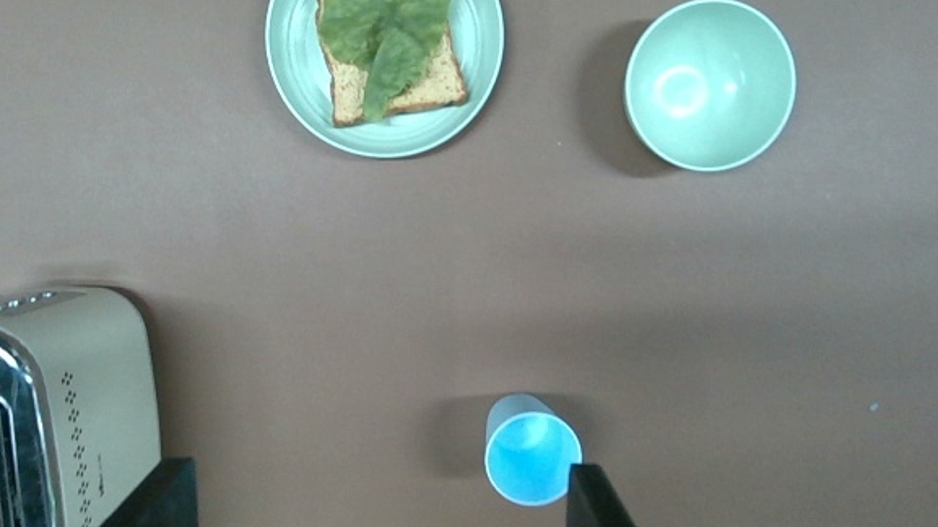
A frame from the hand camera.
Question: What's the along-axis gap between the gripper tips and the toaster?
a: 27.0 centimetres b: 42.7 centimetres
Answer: a

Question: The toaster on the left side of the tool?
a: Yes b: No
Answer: a

